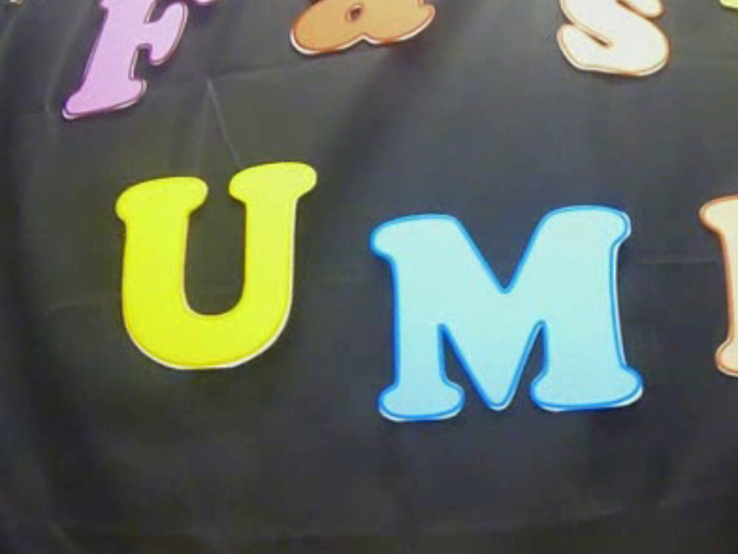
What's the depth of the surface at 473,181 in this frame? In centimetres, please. 83.8 centimetres
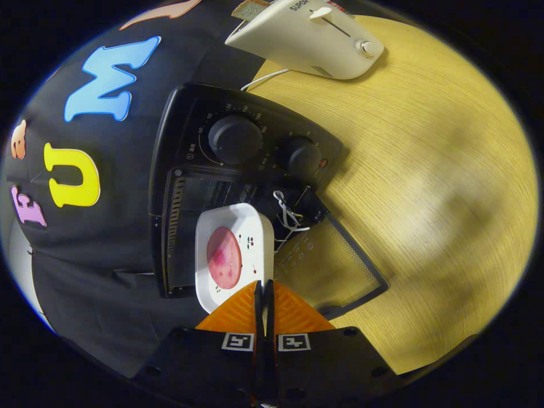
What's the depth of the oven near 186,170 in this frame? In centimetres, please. 12.6 centimetres
